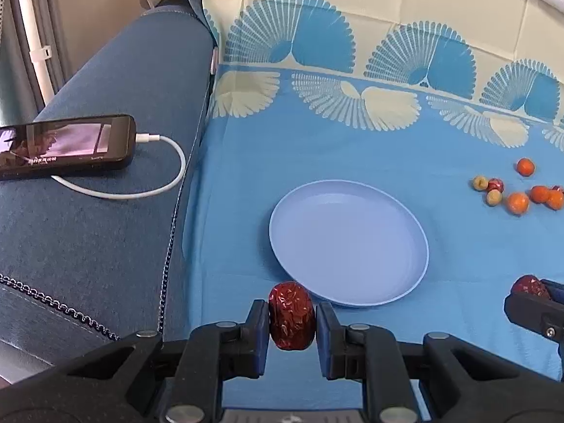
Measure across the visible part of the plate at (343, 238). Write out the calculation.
Actual size ≈ 20.0 cm
Edge pixels: (272, 214), (425, 271)
Size in pixels = sqrt((425 - 272)^2 + (271 - 214)^2) = 163 px
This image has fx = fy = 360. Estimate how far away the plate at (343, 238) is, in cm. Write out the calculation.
Distance from the camera = focal length * actual size / size in pixels = 360 * 20.0 / 163 = 44.2 cm
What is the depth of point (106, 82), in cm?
37.6
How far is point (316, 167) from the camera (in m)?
0.559
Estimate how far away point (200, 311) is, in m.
0.352
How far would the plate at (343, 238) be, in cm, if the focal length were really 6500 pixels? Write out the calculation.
Distance from the camera = focal length * actual size / size in pixels = 6500 * 20.0 / 163 = 797.5 cm
